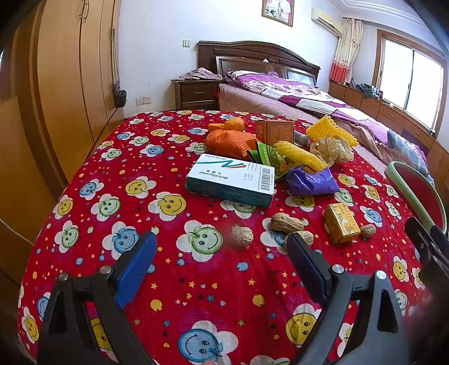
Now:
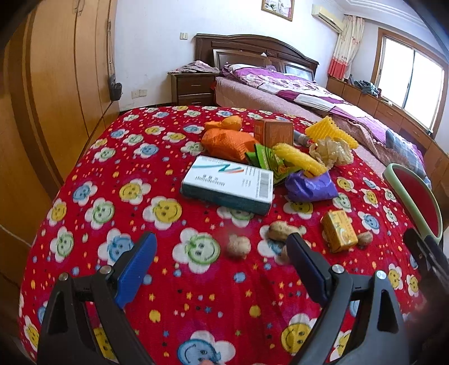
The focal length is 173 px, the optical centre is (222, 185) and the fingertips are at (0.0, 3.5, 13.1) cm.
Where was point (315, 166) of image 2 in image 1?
[314, 161]
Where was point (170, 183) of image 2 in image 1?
[175, 179]
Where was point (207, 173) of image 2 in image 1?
[210, 168]
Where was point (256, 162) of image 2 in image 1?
[258, 159]
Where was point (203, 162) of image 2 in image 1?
[207, 159]
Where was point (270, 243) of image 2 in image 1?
[272, 234]
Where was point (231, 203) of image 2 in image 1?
[234, 195]
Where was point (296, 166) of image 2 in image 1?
[297, 162]
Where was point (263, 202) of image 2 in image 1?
[265, 193]
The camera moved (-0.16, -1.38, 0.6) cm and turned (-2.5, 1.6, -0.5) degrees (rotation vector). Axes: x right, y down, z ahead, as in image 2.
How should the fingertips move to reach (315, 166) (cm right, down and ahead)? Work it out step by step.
In image 1: (314, 161)
Lens distortion: large, but it has little effect on this depth
Corrected for the turn = (314, 161) rotated by (2.5, -1.6, 0.5) degrees = (309, 154)
Parallax in y = 154 - 166 = -12 px
Pixels from centre = 154 - 185 = -31 px
Depth = (focal length · move down - pixels from centre · move ahead) / parallax = (173 · (-1.38) - (-31) · 0.6) / (-12) = (-238.74 - (-18.6)) / (-12) = -220.14 / (-12) = 18.3 cm
Right of the camera ≈ 11.0 cm
Down from the camera ≈ -2.3 cm
From the fingertips = (right, down, depth) - fingertips = (11.0, -2.3, 18.3) - (0.0, 3.5, 13.1) = (11.0, -5.8, 5.2) cm
Between the fingers? no
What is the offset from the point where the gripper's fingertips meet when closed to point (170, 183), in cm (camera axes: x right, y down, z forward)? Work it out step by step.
In image 1: (175, 179)
Lens distortion: small
Corrected for the turn = (175, 179) rotated by (2.5, -1.6, 0.5) degrees = (170, 171)
Parallax in y = 171 - 183 = -12 px
Pixels from centre = 171 - 185 = -14 px
Depth = (focal length · move down - pixels from centre · move ahead) / parallax = (173 · (-1.38) - (-14) · 0.6) / (-12) = (-238.74 - (-8.4)) / (-12) = -230.34 / (-12) = 19.2 cm
Right of the camera ≈ -6.0 cm
Down from the camera ≈ -0.2 cm
From the fingertips = (right, down, depth) - fingertips = (-6.0, -0.2, 19.2) - (0.0, 3.5, 13.1) = (-6.0, -3.7, 6.1) cm
Between the fingers? no
